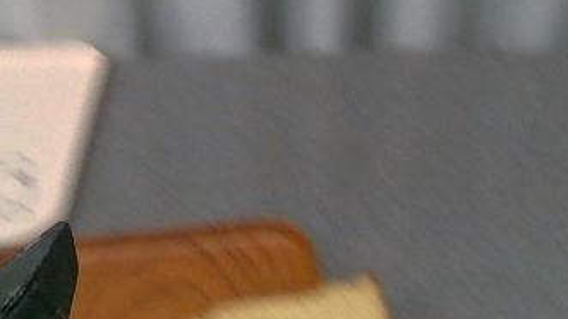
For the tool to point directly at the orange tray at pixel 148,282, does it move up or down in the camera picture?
Move down in the image.
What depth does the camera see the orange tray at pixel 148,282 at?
Close to 422 millimetres.
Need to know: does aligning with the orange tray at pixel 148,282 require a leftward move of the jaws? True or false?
True.
